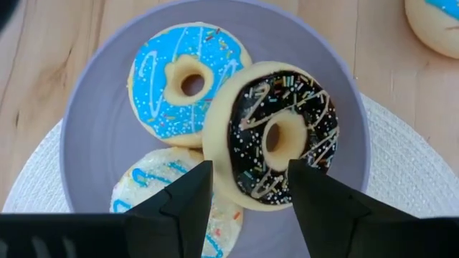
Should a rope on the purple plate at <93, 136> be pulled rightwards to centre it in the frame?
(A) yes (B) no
A
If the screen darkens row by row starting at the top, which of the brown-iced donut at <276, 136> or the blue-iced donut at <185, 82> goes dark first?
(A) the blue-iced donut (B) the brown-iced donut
A
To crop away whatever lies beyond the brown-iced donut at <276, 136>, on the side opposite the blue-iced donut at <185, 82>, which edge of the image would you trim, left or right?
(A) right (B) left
A
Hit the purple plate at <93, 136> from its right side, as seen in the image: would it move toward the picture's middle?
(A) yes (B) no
B
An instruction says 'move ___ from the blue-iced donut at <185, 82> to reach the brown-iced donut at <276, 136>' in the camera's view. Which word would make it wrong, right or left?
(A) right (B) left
B
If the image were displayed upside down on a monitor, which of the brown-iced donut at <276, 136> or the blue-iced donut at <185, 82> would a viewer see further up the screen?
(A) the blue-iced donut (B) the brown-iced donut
B
